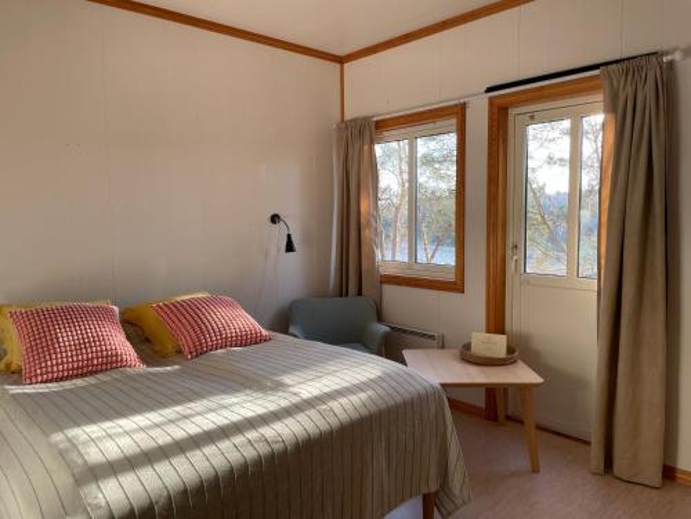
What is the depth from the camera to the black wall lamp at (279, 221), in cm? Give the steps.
Edge pixels: (273, 212), (293, 252)
Physical span parallel to the image plane ≈ 30.9 cm
Apparent span = √((293 − 273)² + (252 − 212)²) = 45 px
Focal length ≈ 530 px
Depth = focal length × physical span ÷ apparent span = 530 × 30.9 ÷ 45 = 363.9 cm
